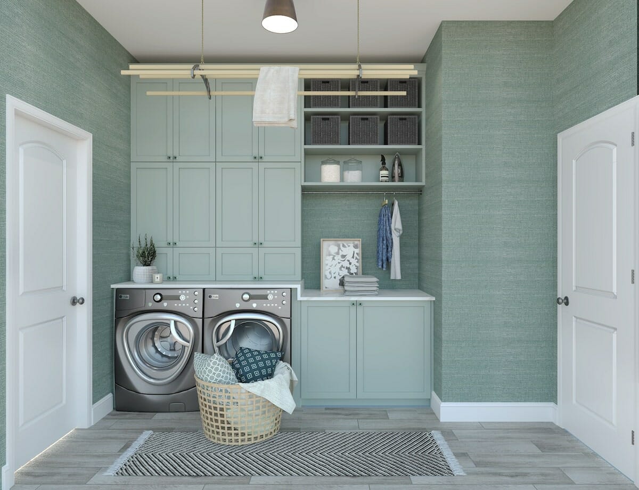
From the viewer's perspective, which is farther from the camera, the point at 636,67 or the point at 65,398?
the point at 65,398

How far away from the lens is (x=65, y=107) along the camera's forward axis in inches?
119

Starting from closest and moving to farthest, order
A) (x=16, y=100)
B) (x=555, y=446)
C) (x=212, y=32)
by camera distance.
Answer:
(x=16, y=100), (x=555, y=446), (x=212, y=32)

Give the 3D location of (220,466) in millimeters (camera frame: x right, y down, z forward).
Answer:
(-576, 1287, 2727)

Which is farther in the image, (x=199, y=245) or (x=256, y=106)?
(x=199, y=245)

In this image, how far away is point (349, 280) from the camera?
12.7 feet

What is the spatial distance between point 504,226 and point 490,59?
1221 mm

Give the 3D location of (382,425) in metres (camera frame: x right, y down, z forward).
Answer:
(0.45, 1.29, 3.37)

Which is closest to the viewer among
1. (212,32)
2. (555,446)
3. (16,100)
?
(16,100)

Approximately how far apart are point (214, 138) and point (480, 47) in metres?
2.18

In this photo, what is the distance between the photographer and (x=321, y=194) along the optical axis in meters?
4.37

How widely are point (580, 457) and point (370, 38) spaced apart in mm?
3233

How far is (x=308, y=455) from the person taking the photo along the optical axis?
2873 millimetres

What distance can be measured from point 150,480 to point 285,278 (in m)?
1.82

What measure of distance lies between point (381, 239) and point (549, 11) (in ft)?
6.87

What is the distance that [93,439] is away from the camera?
3104 mm

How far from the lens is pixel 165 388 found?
11.9 ft

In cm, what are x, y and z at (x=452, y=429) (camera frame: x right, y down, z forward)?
(93, 129, 329)

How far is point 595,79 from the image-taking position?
290 centimetres

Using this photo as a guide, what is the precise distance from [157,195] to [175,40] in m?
1.24

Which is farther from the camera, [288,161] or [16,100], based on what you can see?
[288,161]

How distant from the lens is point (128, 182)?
3.91 metres

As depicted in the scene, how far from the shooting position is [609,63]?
2.74m
